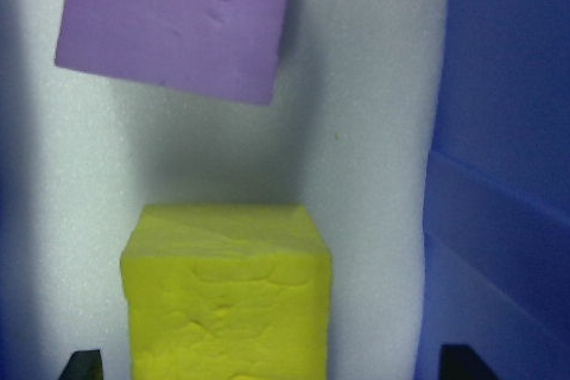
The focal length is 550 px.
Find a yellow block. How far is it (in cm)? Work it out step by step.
Position in the image: (227, 284)
Endpoints: (129, 325), (327, 321)
Apparent span = sqrt((327 - 129)^2 + (325 - 321)^2) = 198 px
True span: about 5.8 cm
Depth = focal length * true span / apparent span = 550 * 5.8 / 198 = 16.1 cm
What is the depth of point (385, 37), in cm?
20.3
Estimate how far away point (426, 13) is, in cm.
20.1
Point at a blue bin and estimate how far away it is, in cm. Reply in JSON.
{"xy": [512, 209], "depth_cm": 15.9}
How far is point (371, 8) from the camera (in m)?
0.201
